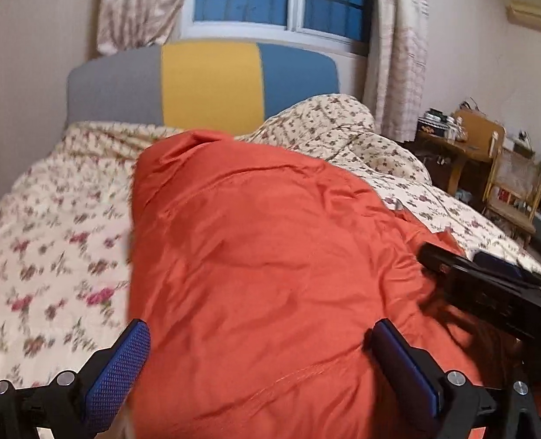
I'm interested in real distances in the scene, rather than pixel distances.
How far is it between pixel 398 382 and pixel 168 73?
1.071 metres

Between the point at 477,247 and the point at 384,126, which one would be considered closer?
the point at 477,247

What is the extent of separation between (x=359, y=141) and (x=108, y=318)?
1075 mm

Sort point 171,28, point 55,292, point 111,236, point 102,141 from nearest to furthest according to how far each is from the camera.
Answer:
point 55,292, point 111,236, point 102,141, point 171,28

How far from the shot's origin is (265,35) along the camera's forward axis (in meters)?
1.199

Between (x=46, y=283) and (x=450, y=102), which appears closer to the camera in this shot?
(x=46, y=283)

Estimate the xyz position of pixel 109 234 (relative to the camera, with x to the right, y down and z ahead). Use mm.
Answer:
(-207, 15, 302)

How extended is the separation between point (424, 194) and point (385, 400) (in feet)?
1.701

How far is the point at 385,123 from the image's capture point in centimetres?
136.5

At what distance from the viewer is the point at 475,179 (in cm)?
141.4

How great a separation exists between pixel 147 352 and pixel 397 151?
1009 millimetres

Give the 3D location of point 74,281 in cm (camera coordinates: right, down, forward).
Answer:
(-21.0, 6.1, 22.7)

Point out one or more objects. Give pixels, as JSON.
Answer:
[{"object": "floral bedspread", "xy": [22, 261]}, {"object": "large orange quilted garment", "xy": [271, 261]}]

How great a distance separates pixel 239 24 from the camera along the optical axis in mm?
1140

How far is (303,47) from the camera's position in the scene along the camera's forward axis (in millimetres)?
1258

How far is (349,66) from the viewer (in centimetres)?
134.3

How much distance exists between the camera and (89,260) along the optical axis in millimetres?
260

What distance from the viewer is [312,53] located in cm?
107.4
